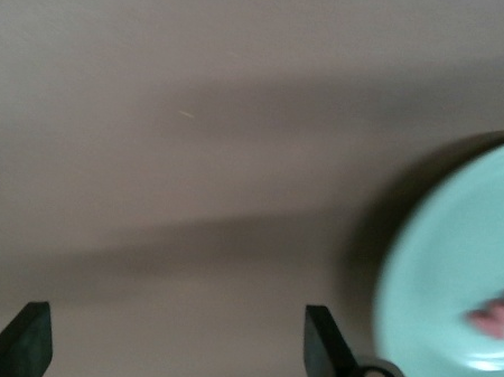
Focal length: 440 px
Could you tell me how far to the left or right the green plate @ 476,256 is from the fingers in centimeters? right by 16.7 cm
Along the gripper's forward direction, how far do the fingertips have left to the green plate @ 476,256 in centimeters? 8.4 cm
